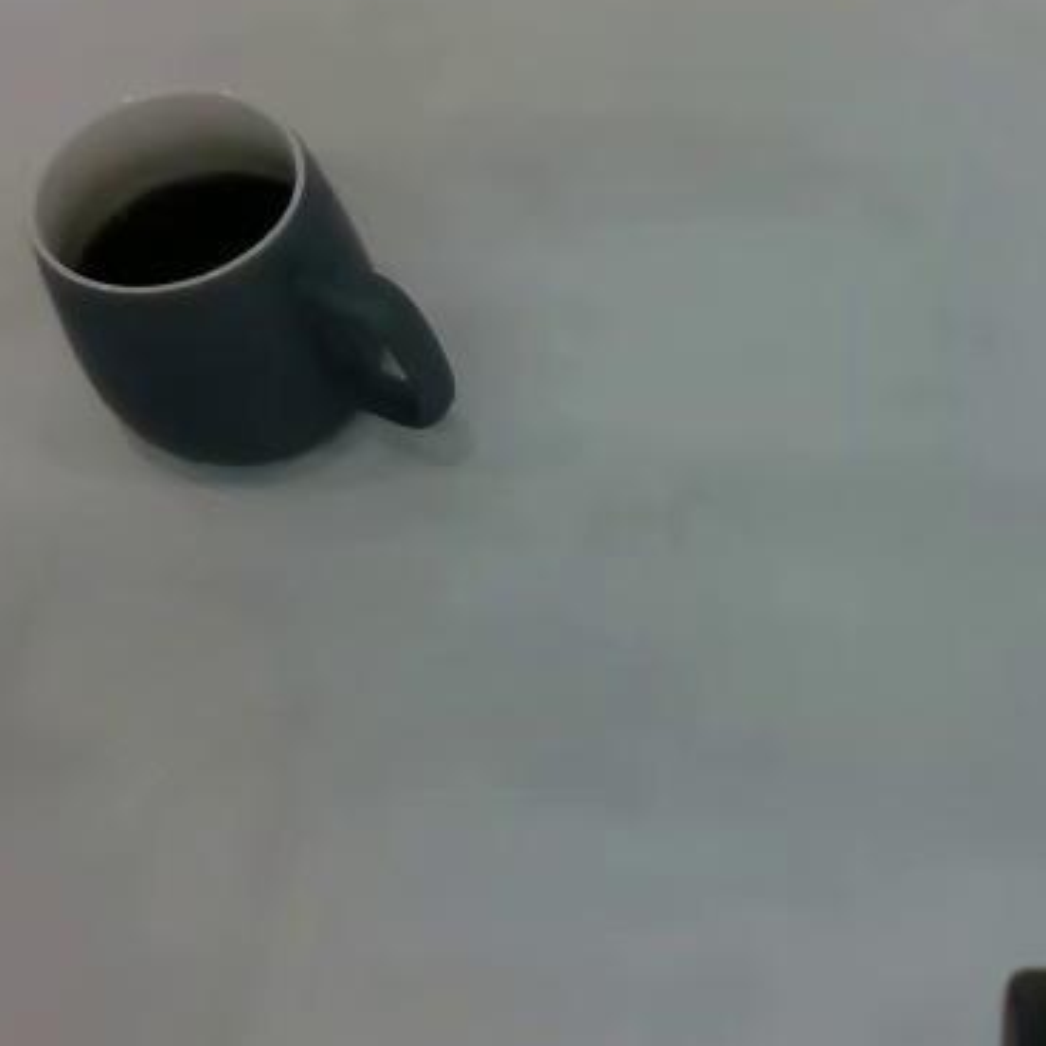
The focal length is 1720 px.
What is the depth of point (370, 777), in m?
0.509
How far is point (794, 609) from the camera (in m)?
0.536
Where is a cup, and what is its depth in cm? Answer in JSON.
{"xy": [220, 345], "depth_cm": 51.2}
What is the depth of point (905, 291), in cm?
59.6
